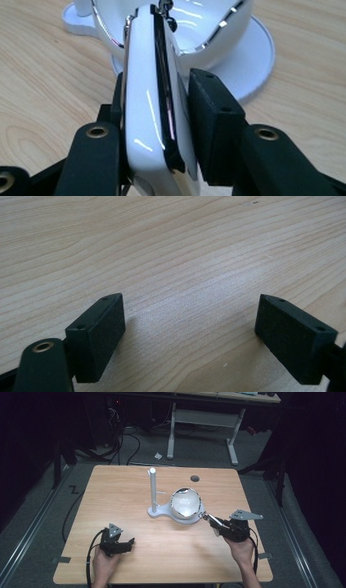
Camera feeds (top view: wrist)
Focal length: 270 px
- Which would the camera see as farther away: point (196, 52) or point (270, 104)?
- point (270, 104)
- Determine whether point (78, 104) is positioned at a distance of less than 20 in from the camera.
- yes
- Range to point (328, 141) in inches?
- 9.2 in
